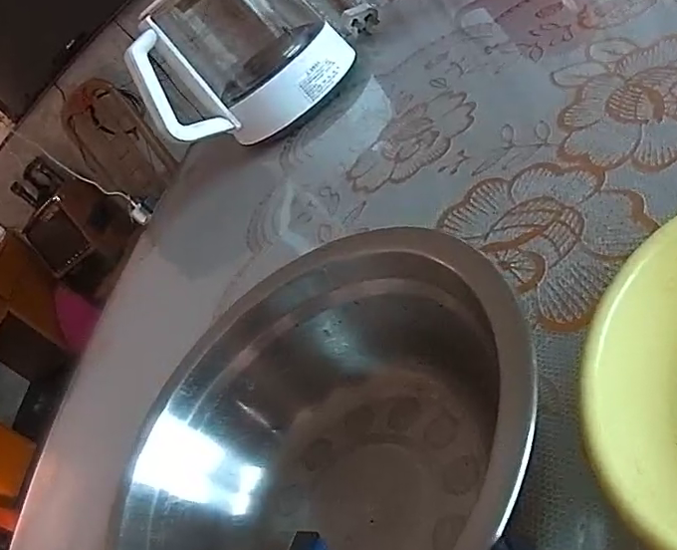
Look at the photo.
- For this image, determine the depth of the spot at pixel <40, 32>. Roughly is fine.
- ~1938 millimeters
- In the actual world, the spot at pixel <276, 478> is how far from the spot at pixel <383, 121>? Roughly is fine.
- ~280 millimeters
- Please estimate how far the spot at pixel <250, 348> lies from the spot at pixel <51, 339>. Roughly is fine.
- ~2877 millimeters
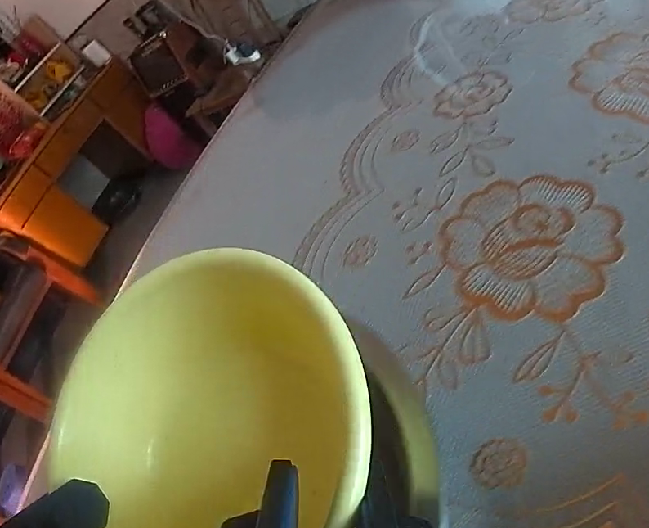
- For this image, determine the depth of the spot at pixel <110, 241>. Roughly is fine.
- ~2733 millimeters
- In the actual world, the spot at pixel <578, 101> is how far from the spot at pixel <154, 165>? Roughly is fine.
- ~2969 millimeters
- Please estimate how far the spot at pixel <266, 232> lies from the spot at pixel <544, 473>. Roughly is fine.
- ~242 millimeters
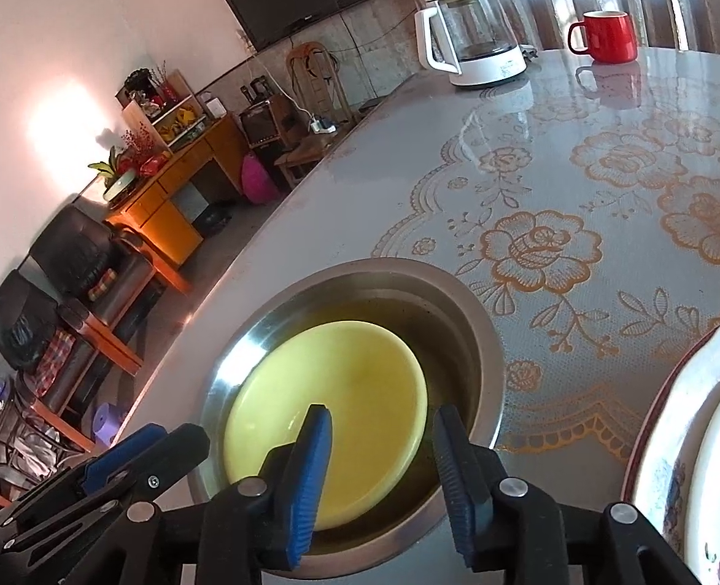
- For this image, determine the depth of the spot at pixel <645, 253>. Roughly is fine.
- ~199 millimeters
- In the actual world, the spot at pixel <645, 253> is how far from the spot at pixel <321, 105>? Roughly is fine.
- ~2335 millimeters
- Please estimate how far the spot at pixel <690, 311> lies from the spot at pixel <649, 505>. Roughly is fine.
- ~136 millimeters
